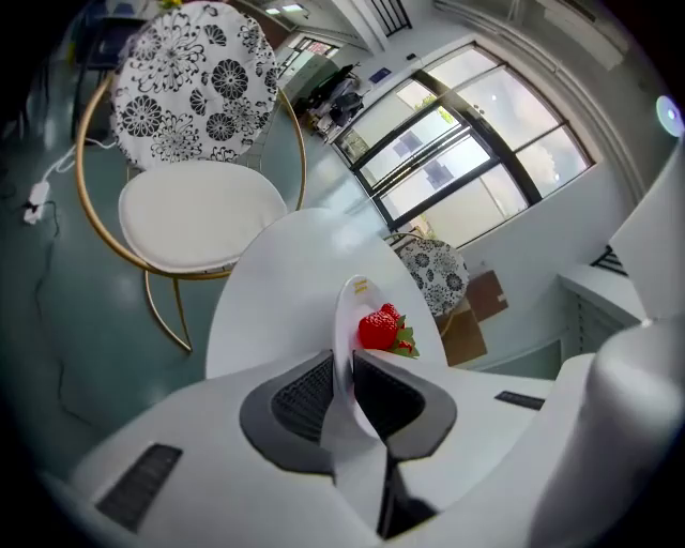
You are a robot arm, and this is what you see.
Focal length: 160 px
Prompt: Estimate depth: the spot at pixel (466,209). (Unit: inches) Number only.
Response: 88.2

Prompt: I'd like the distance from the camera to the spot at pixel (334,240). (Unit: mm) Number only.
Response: 210

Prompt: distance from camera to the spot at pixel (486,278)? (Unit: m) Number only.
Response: 1.954

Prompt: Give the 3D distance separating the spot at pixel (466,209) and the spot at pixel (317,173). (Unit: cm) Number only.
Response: 243.4

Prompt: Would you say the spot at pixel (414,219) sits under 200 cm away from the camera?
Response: no

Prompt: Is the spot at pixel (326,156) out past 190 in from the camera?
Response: no

